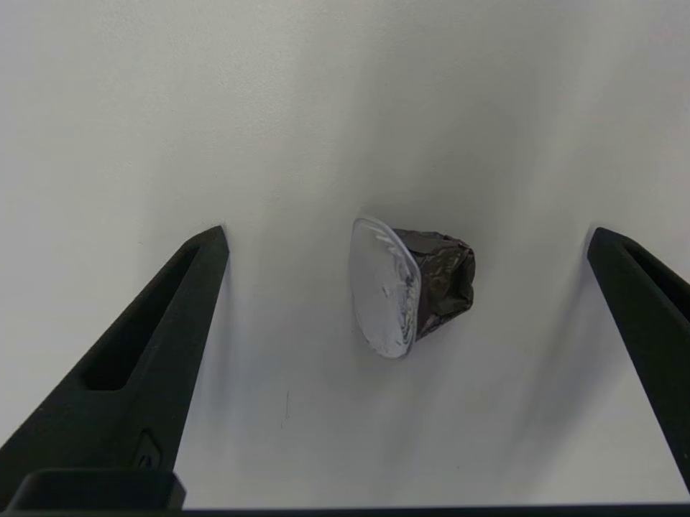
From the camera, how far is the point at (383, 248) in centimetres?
Around 10.7 cm.
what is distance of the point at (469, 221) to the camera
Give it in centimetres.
Around 12.1 cm.
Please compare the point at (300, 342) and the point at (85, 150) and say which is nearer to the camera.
The point at (85, 150).
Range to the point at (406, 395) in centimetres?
Around 14.5 cm.
